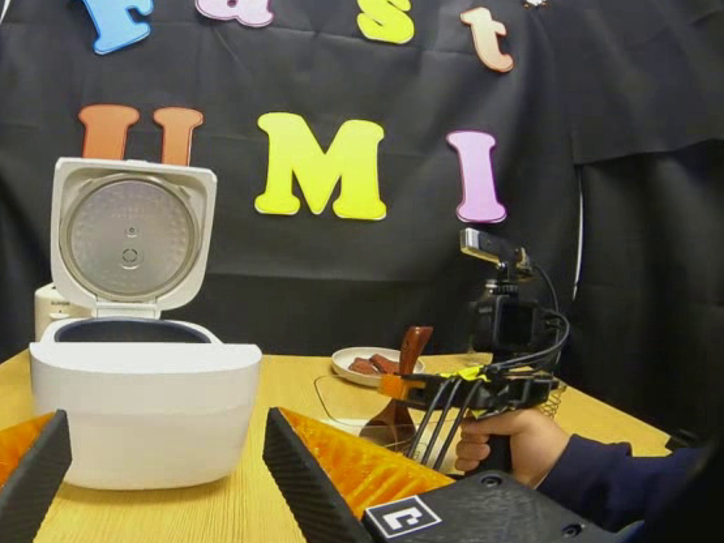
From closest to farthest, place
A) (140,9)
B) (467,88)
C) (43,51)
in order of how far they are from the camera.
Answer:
1. (43,51)
2. (140,9)
3. (467,88)

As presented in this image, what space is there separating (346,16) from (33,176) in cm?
104.3

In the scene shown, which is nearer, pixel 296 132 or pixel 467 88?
pixel 296 132

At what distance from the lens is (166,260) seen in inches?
20.99

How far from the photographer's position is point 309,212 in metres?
1.053

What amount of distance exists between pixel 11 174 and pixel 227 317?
2.299 ft

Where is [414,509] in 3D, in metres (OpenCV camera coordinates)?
(0.019, 0.062, 0.084)

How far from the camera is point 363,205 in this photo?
110.2 centimetres

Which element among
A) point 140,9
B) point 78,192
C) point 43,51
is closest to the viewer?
point 78,192

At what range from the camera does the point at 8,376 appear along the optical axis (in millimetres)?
477

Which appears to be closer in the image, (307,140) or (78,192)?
(78,192)

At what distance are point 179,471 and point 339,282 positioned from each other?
0.780 meters

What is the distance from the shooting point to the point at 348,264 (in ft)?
3.589

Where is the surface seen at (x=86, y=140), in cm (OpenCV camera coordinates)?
(-65.5, -37.3, 80.8)

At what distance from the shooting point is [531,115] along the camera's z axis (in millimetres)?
1266

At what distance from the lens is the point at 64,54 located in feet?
2.457

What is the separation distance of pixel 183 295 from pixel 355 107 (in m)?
0.800

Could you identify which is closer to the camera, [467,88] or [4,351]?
[4,351]

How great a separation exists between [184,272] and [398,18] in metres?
1.131

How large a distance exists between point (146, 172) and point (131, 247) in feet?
0.395

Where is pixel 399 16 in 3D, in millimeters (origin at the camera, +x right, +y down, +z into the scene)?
(214, -882, 1111)

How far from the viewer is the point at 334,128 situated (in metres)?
1.064

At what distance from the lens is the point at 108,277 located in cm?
49.3
